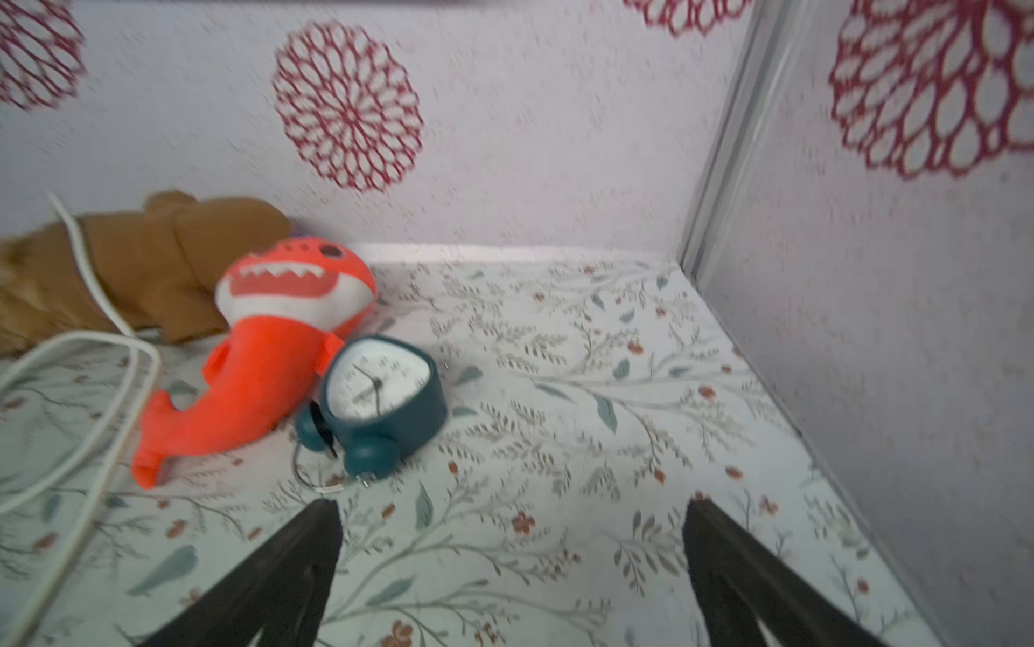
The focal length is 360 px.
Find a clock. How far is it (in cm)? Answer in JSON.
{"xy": [378, 410], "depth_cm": 26.5}
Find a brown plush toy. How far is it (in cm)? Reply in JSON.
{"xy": [163, 252], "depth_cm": 34.9}
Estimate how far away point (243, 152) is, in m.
0.461
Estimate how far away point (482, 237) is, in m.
0.537
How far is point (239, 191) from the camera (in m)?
0.487
